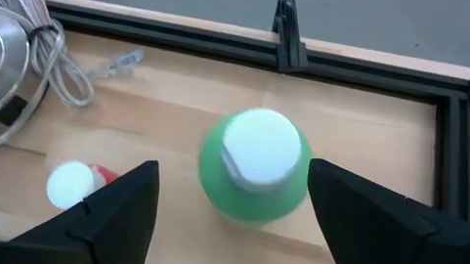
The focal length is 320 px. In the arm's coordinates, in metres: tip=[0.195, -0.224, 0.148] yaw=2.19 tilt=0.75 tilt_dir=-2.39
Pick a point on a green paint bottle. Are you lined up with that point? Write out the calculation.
Green paint bottle: pixel (254, 175)
Going straight down, the gripper lands at: (241, 175)
Error right in the picture ≈ 0.004 m
Error up in the picture ≈ -0.001 m
Picture right, in the arm's axes = (cos(yaw), sin(yaw)) = (cos(2.19), sin(2.19)) = (-0.580, 0.814)
Picture up, in the arm's axes = (-sin(yaw), cos(yaw)) = (-0.814, -0.580)
Move = error right × picture right + error up × picture up = 0.004 × (-0.580, 0.814) + (-0.001) × (-0.814, -0.580) = (-0.002, 0.004) m
Goal = tip + move = (0.195, -0.224) + (-0.002, 0.004) = (0.193, -0.220) m
Distance to move = √((-0.002)² + 0.004²) = 0.004 m
Lined up (within 0.02 m)? 0.004 < 0.02, so yes
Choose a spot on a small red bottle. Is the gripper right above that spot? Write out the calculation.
Small red bottle: pixel (78, 183)
Going straight down, the gripper lands at: (241, 175)
Error right in the picture ≈ -0.091 m
Error up in the picture ≈ 0.008 m (measured parallel to the ground, though from here the point appears below the landing spot)
Picture right, in the arm's axes = (cos(yaw), sin(yaw)) = (cos(2.19), sin(2.19)) = (-0.580, 0.814)
Picture up, in the arm's axes = (-sin(yaw), cos(yaw)) = (-0.814, -0.580)
Move = error right × picture right + error up × picture up = -0.091 × (-0.580, 0.814) + 0.008 × (-0.814, -0.580) = (0.046, -0.079) m
Goal = tip + move = (0.195, -0.224) + (0.046, -0.079) = (0.241, -0.303) m
Distance to move = √(0.046² + (-0.079)²) = 0.091 m
Lined up (within 0.02 m)? 0.091 ≥ 0.02, so no
